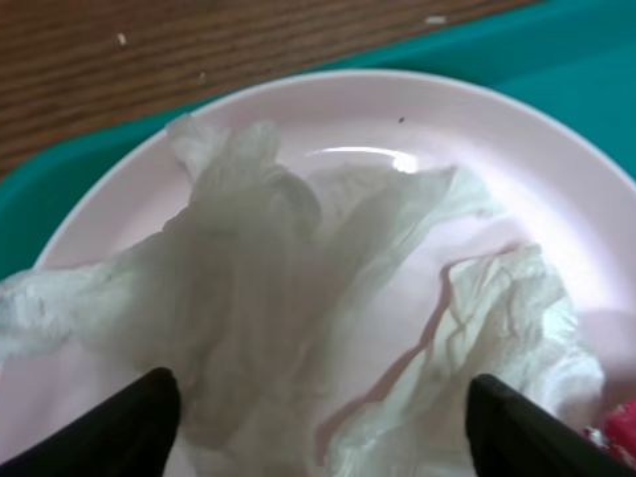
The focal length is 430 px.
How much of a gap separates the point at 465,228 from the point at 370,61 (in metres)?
0.054

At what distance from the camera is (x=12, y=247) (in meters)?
0.116

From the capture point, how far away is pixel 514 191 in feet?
0.379

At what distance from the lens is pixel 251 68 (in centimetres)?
13.3

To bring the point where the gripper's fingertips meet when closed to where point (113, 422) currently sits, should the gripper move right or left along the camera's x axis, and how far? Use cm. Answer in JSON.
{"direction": "left", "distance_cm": 3.3}

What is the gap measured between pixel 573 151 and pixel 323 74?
0.065 meters

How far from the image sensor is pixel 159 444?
0.085 metres

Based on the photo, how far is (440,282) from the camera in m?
0.121

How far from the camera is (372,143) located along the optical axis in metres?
0.115

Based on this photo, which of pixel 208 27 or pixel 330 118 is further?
pixel 208 27

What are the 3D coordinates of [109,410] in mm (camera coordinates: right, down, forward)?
(-35, 29, 72)

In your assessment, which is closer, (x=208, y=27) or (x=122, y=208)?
(x=122, y=208)

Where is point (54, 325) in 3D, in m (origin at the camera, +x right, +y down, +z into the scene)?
(-0.066, 0.022, 0.108)

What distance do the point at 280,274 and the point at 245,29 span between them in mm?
77

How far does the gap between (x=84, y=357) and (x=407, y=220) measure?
9.2cm

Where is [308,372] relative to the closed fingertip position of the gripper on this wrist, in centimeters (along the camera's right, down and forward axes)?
(-0.3, 0.4, 2.6)

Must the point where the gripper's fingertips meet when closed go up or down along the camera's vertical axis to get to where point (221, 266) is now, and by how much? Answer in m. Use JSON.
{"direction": "up", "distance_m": 0.026}

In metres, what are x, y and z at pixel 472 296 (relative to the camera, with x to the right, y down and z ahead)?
(0.043, 0.016, 0.120)

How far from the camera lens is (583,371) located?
0.365ft

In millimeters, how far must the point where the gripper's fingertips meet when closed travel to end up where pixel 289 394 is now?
28

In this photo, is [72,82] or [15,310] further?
[72,82]

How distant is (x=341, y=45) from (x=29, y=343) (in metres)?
0.120

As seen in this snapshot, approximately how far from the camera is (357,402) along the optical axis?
12.4cm

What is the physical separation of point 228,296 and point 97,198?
4.1cm

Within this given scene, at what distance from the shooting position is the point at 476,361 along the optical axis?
119mm
